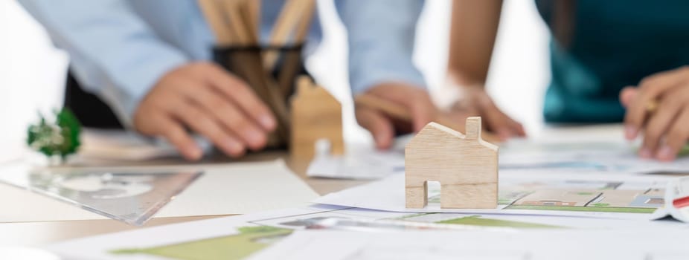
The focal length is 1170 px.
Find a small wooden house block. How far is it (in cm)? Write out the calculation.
Position in the image: (452, 167)
Opposite edges: (405, 157), (497, 177)
Apparent span = √((497 - 405)² + (177 - 157)²) = 94 px
Real span ≈ 5.9 cm
Distance from the camera = focal length × real span / apparent span = 1170 × 5.9 / 94 = 73.4 cm
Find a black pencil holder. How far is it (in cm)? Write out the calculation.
Position in the image: (266, 79)
Opposite edges: (246, 46), (288, 144)
Apparent span = √((288 - 246)² + (144 - 46)²) = 107 px
Real span ≈ 9.6 cm
Distance from the camera = focal length × real span / apparent span = 1170 × 9.6 / 107 = 105.0 cm
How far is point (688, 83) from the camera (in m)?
0.951
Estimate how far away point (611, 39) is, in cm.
128.8
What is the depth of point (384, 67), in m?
1.157
